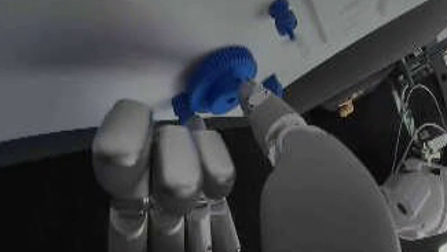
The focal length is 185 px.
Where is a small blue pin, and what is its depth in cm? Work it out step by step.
Location: (281, 17)
Endpoints: (275, 1), (294, 39)
Apparent size = √((294 - 275)² + (39 - 1)²) = 42 px
True size ≈ 2.2 cm
Distance = focal length × true size / apparent size = 185 × 2.2 / 42 = 9.7 cm
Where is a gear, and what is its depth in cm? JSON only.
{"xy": [219, 80], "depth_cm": 13.1}
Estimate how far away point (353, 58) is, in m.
0.276
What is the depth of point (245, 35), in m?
0.119
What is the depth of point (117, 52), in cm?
7.8
